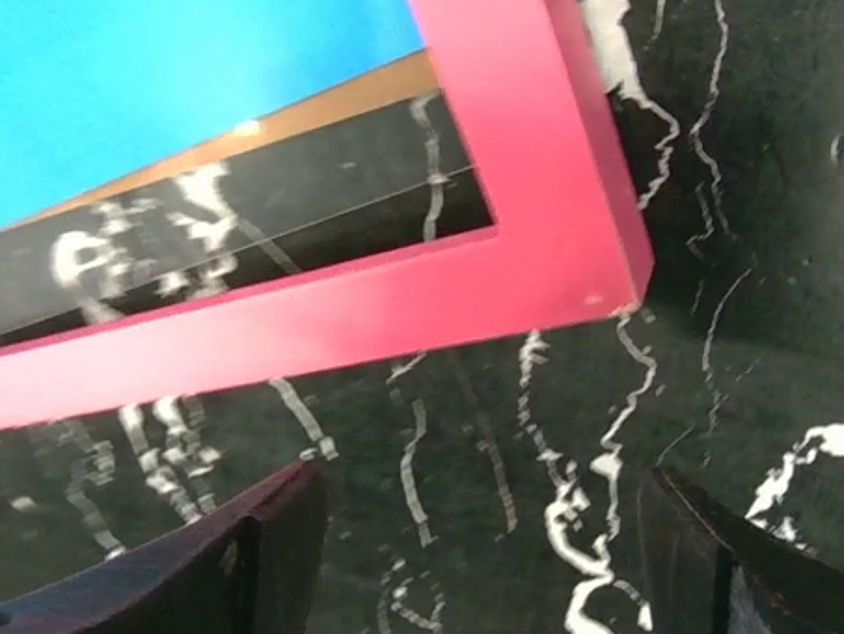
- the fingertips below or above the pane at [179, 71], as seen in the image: Below.
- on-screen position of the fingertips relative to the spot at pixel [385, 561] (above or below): Above.
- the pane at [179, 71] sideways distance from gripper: Left by 0.063 m.
